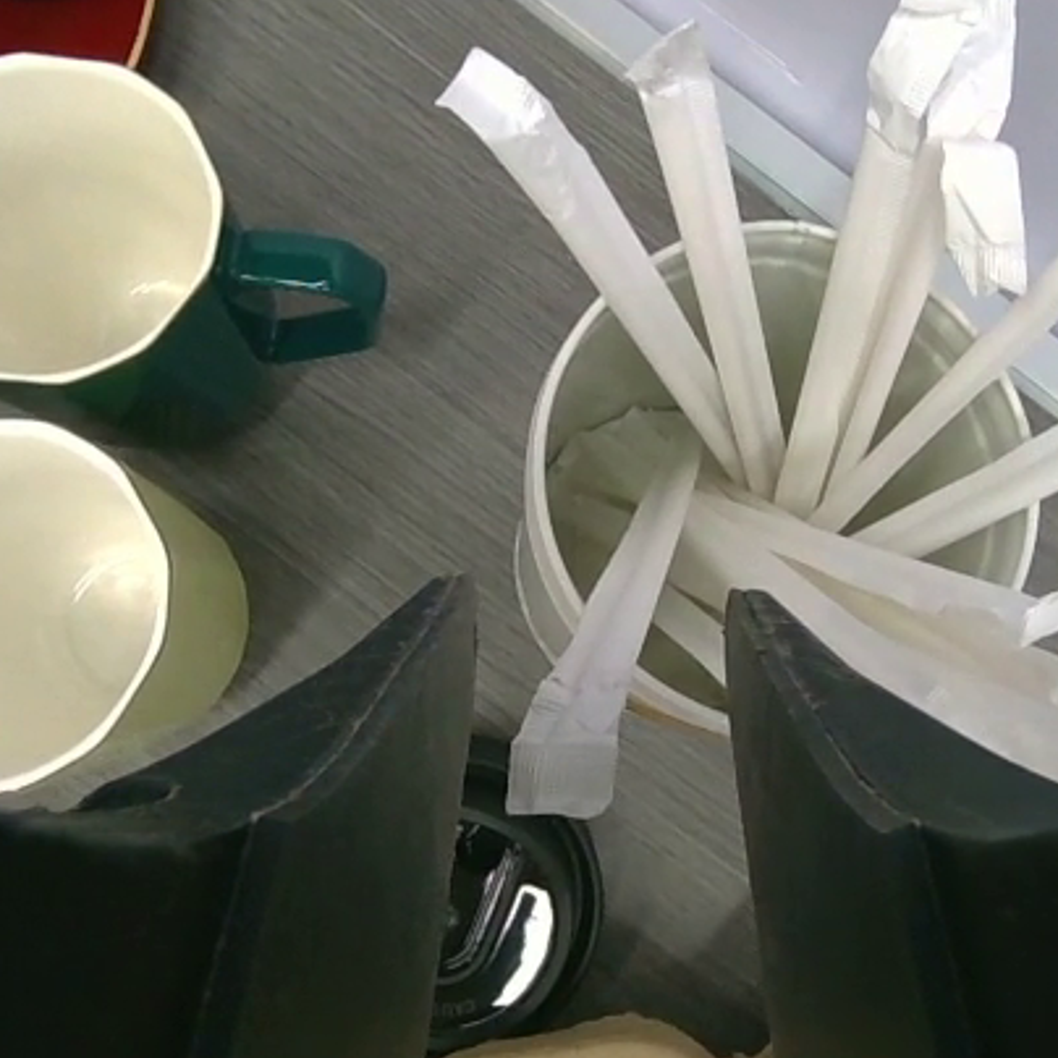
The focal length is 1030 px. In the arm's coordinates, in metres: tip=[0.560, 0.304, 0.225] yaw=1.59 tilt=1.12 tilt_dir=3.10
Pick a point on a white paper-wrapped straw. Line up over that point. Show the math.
White paper-wrapped straw: pixel (671, 77)
Going straight down, the gripper lands at: (532, 683)
Gap right in the picture ≈ 0.012 m
Gap up in the picture ≈ 0.089 m
Picture right, in the arm's axes = (cos(yaw), sin(yaw)) = (cos(1.59), sin(1.59)) = (-0.019, 1.000)
Picture up, in the arm's axes = (-sin(yaw), cos(yaw)) = (-1.000, -0.019)
Move = gap right × picture right + gap up × picture up = 0.012 × (-0.019, 1.000) + 0.089 × (-1.000, -0.019) = (-0.089, 0.010) m
Target = tip + move = (0.560, 0.304) + (-0.089, 0.010) = (0.471, 0.314) m
Length of the move = √((-0.089)² + 0.010²) = 0.090 m
Lined up already (within 0.02 m)? 0.090 ≥ 0.02, so no
